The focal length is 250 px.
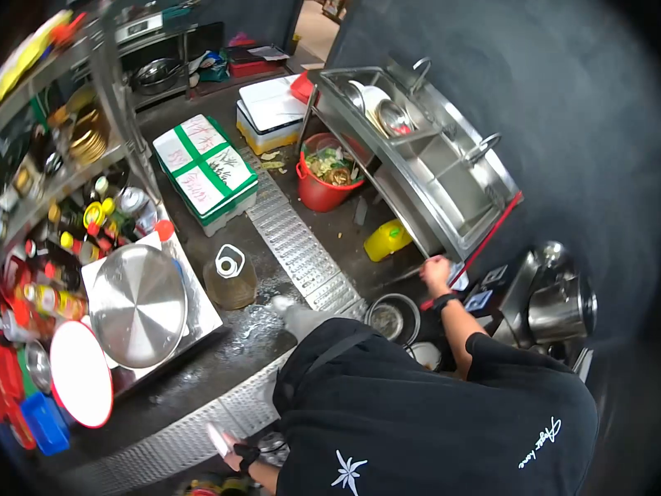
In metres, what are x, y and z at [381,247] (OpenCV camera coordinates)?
(0.313, -0.004, 1.541)

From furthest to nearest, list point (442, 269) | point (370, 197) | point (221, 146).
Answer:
point (370, 197), point (221, 146), point (442, 269)

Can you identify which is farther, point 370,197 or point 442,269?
point 370,197

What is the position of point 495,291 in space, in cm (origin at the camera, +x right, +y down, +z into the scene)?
(84.9, 22.6, 109.6)

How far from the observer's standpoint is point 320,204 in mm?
1705

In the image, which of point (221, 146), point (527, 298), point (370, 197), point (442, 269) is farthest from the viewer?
point (370, 197)

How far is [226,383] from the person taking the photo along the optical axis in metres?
1.212

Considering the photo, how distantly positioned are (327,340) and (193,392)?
117.5 cm

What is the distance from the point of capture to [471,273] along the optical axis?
1638mm

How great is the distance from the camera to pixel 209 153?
126.6 centimetres

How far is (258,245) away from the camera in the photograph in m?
1.537

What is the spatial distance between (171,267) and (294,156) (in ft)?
4.712

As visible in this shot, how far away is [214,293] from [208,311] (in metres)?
0.668

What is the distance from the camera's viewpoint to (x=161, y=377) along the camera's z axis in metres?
1.040

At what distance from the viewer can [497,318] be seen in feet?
3.017

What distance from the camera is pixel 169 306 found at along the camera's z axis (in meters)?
0.474

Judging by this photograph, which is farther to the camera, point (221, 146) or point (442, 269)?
point (221, 146)

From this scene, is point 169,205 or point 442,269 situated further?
point 169,205

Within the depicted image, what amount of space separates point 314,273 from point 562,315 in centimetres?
143.0

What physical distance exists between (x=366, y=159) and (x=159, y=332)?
118.9cm

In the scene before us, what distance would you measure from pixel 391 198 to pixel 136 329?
1219mm

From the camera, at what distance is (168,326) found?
1.502ft

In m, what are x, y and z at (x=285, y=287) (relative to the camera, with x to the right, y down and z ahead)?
(-0.271, 0.235, 1.505)
